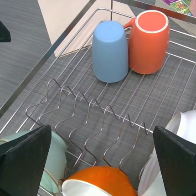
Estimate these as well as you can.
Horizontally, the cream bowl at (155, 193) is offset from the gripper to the right.
